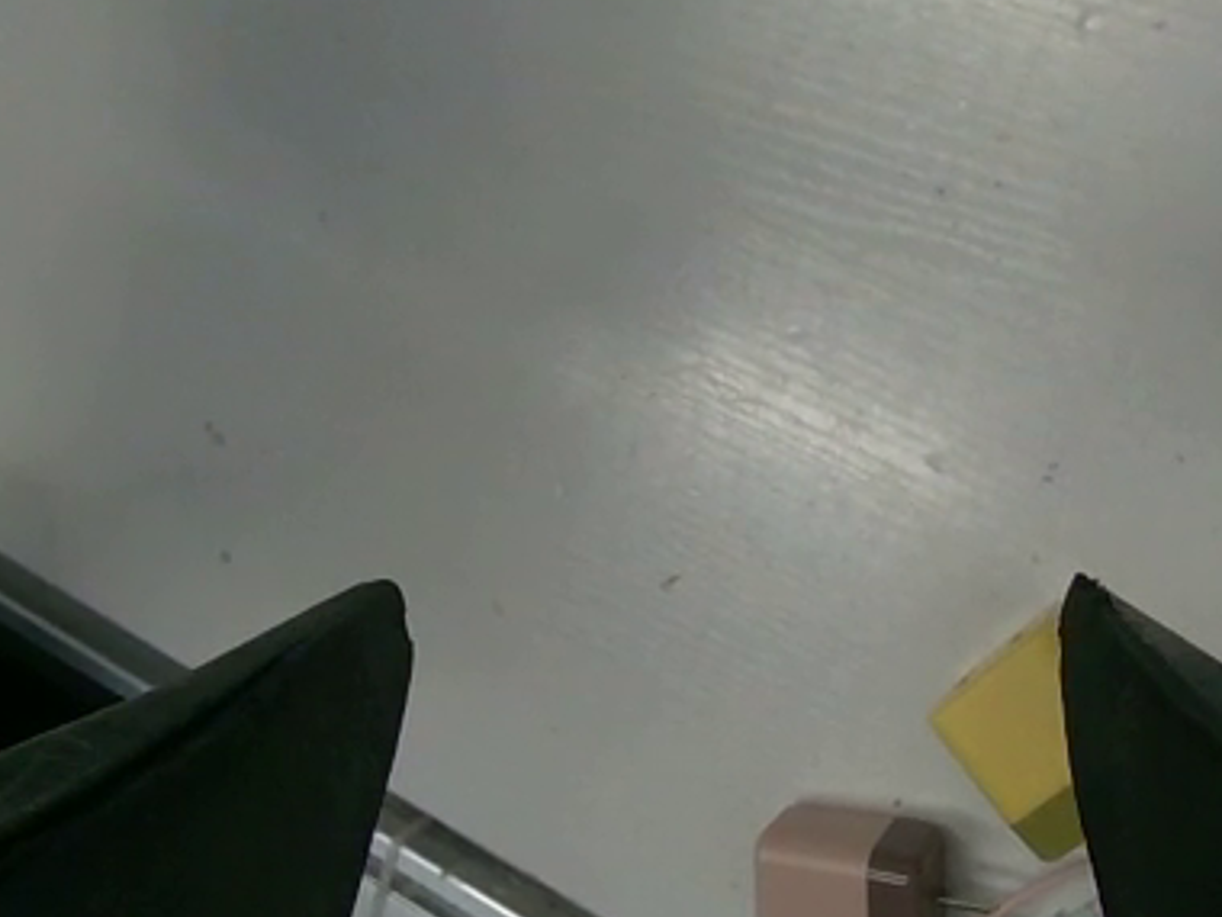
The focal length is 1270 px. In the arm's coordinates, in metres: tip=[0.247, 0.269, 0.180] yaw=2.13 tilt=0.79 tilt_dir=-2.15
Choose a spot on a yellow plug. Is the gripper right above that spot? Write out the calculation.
Yellow plug: at (998, 719)
Going straight down, the gripper lands at: (1037, 422)
Gap right in the image ≈ -0.002 m
Gap up in the image ≈ -0.067 m
Image right, in the arm's axes = (cos(yaw), sin(yaw)) = (cos(2.13), sin(2.13)) = (-0.531, 0.848)
Image up, in the arm's axes = (-sin(yaw), cos(yaw)) = (-0.848, -0.531)
Move = gap right * image right + gap up * image up = -0.002 * (-0.531, 0.848) + (-0.067) * (-0.848, -0.531) = (0.058, 0.034) m
Goal = tip + move = (0.247, 0.269) + (0.058, 0.034) = (0.305, 0.303) m
Distance to move = sqrt(0.058^2 + 0.034^2) = 0.067 m
Lined up (within 0.02 m)? 0.067 >= 0.02, so no
